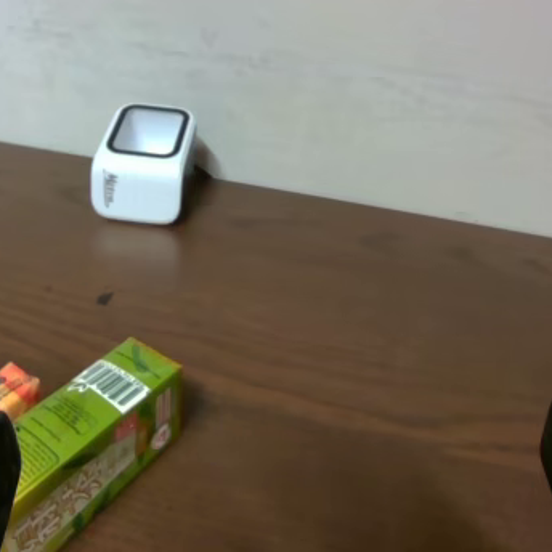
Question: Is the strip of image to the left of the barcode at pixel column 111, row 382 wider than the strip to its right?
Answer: no

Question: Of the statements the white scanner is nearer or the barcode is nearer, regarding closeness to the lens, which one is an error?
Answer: the white scanner is nearer

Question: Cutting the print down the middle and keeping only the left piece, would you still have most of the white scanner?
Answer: yes

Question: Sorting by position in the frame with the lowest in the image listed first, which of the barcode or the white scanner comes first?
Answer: the barcode

